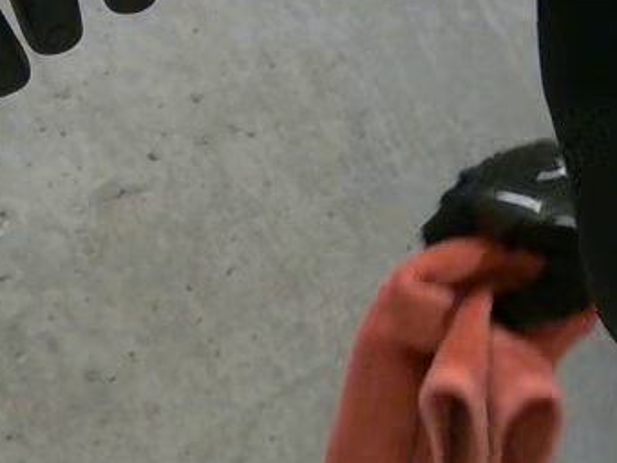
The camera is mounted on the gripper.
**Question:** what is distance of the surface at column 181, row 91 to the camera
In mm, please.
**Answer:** 840 millimetres

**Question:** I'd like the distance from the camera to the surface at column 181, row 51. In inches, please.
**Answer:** 33.9 inches

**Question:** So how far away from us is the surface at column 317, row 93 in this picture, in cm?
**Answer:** 97.9 centimetres

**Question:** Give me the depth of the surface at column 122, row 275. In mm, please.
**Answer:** 712 millimetres

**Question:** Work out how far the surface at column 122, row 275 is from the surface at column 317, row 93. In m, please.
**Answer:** 0.408 metres

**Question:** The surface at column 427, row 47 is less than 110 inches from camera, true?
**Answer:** yes

